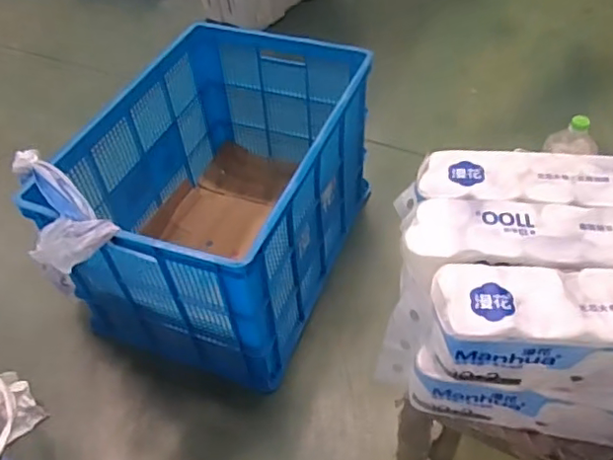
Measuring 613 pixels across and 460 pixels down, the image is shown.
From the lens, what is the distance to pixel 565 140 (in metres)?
1.046

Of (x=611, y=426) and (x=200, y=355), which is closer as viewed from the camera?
(x=611, y=426)

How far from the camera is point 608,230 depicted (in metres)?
0.761

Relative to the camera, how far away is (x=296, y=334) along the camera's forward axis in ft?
4.923

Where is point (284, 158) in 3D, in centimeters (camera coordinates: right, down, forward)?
(-7.2, -23.8, 191.5)

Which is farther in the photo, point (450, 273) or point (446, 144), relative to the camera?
point (446, 144)

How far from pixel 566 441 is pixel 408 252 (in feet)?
1.222

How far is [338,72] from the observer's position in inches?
63.03

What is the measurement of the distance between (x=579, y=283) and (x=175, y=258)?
0.732m

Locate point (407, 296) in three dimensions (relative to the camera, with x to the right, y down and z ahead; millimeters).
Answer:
(139, 92, 797)

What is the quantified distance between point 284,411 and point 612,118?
1.612 meters

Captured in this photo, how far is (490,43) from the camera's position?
270.1 cm

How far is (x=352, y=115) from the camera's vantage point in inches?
60.14

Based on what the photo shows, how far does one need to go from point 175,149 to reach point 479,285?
4.050ft

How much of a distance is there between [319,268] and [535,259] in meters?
0.916

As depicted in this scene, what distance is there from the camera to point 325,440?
1.333 m

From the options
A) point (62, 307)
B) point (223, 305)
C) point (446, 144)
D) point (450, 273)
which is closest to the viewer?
point (450, 273)

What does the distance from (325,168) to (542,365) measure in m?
0.845

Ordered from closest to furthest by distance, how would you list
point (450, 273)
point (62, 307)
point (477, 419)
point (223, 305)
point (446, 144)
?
1. point (450, 273)
2. point (477, 419)
3. point (223, 305)
4. point (62, 307)
5. point (446, 144)

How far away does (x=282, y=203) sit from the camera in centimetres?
123.0

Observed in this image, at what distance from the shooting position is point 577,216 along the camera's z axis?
2.573 ft

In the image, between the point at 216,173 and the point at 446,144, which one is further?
the point at 446,144

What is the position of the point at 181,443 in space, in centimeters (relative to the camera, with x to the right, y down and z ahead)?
(-28.9, 49.2, 134.9)
